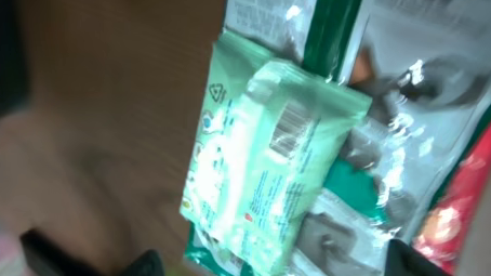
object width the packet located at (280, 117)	7.1 centimetres
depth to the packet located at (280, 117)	16.1 centimetres
